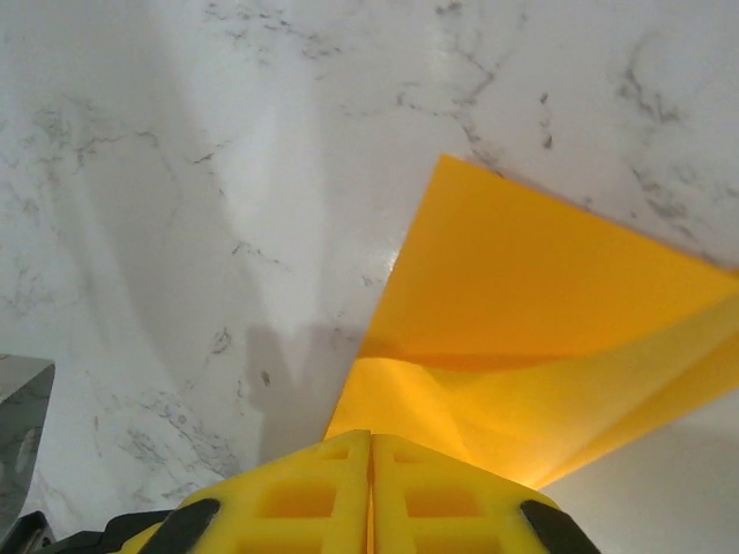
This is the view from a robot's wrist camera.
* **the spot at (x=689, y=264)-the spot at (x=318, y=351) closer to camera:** the spot at (x=689, y=264)
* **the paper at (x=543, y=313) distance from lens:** 10.2 centimetres
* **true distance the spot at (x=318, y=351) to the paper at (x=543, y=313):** 7.2 centimetres
